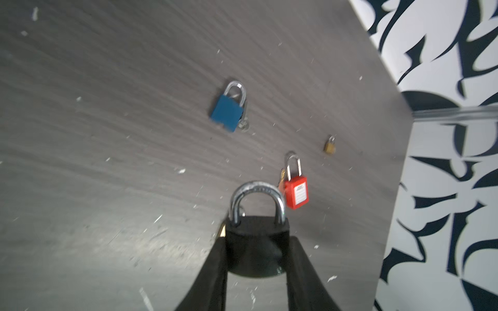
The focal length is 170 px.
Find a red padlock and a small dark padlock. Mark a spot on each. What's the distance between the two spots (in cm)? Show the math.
Red padlock: at (296, 185), depth: about 30.3 cm
Small dark padlock: at (256, 238), depth: about 8.2 cm
Offset in the image plane: about 7.3 cm
Depth offset = 30.3 - 8.2 = 22.1 cm
Total distance = sqrt(offset in the image plane^2 + depth offset^2) = sqrt(7.3^2 + 22.1^2) = 23.3 cm
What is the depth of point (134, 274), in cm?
19.6
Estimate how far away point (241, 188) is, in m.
0.084
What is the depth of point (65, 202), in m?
0.163
